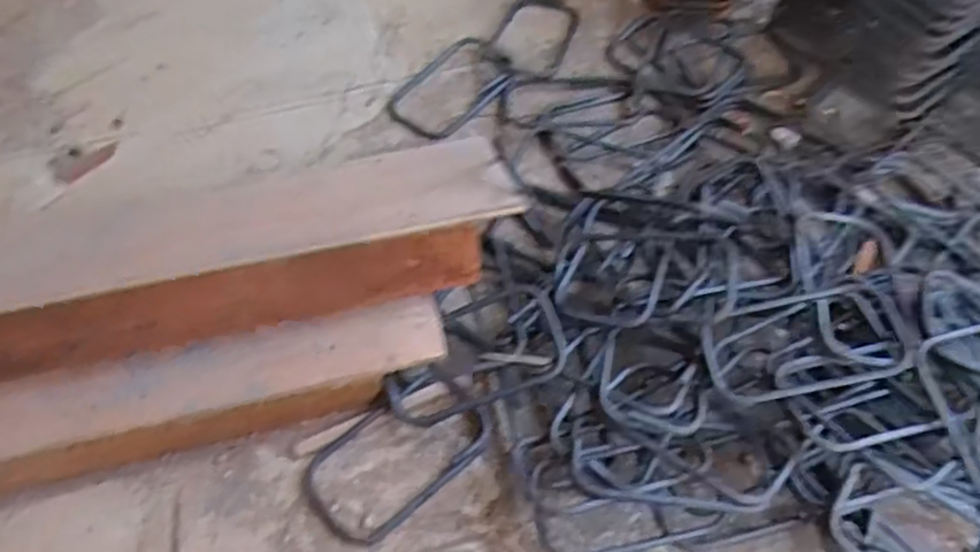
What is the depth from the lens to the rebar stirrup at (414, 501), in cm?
60.8
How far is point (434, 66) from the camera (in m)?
0.83
